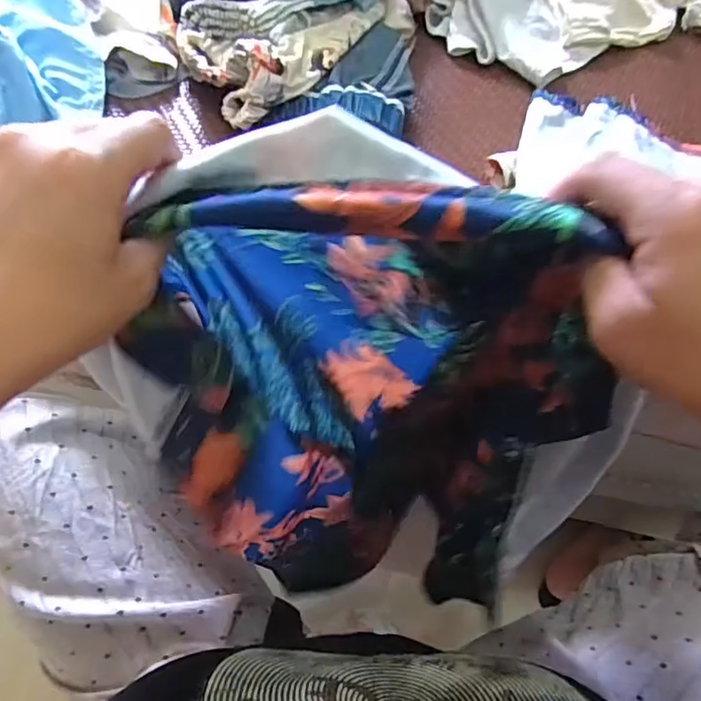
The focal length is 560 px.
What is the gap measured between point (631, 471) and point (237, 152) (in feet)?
1.925

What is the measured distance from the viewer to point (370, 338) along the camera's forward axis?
0.378 meters

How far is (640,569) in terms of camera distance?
0.474 metres

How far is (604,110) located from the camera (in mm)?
633

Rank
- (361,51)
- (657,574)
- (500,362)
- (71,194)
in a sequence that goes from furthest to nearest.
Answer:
(361,51) → (657,574) → (500,362) → (71,194)

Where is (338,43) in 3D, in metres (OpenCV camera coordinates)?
(-0.014, -0.304, 0.592)

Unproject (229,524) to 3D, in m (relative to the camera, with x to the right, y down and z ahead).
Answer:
(-0.085, 0.122, 0.375)

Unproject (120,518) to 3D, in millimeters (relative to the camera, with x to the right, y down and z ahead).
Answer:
(-192, 141, 446)

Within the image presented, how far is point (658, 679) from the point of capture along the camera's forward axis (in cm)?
39.0

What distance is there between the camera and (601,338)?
0.208 meters

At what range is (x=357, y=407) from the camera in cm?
42.0

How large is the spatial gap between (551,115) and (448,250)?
17.82 inches

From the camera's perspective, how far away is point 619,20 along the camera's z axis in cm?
71.9

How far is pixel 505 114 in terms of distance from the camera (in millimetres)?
641

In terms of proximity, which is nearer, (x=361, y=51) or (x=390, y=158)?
(x=390, y=158)

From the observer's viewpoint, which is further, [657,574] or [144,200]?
[657,574]

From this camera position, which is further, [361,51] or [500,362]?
[361,51]

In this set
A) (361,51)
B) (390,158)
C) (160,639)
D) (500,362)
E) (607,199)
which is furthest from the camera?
(361,51)

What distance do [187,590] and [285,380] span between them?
24.2cm

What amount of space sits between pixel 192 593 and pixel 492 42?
0.658 meters

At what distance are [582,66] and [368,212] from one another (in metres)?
0.606

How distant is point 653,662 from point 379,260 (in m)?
0.370

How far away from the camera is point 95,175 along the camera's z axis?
188mm
